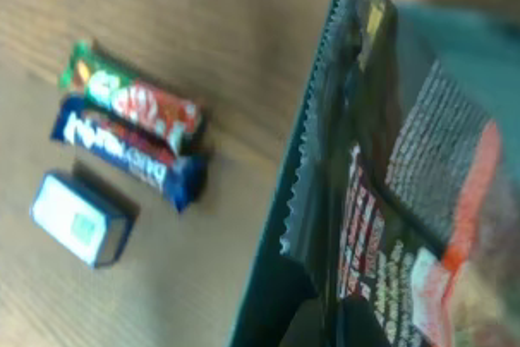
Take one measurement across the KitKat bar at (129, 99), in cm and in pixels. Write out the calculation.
True size ≈ 3.1 cm
Edge pixels: (120, 117), (143, 77)
Apparent size = sqrt((143 - 120)^2 + (117 - 77)^2) = 46 px
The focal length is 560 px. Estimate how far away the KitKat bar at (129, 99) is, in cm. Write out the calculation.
Distance = focal length * true size / apparent size = 560 * 3.1 / 46 = 37.7 cm
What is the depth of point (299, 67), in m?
0.333
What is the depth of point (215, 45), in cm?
36.5
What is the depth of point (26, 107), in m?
0.455
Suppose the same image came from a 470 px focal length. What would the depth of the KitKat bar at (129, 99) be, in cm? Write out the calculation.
Distance = focal length * true size / apparent size = 470 * 3.1 / 46 = 31.7 cm
